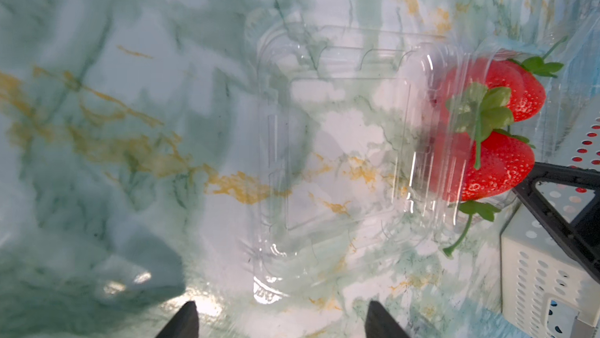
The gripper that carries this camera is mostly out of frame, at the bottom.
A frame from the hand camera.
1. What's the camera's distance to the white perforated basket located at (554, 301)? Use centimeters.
28.7 centimeters
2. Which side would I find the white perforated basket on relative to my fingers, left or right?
right
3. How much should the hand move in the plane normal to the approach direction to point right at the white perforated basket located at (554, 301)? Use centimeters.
30.1 centimeters to the right; 16.5 centimeters down
